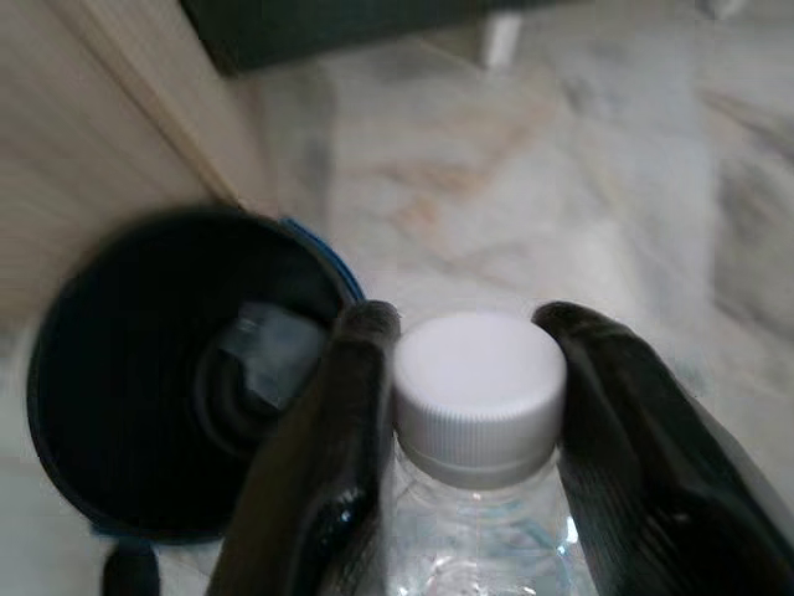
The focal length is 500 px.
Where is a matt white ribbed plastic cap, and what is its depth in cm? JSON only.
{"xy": [480, 379], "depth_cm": 7.6}
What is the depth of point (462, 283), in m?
0.766
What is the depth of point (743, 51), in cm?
85.5
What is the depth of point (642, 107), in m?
0.836
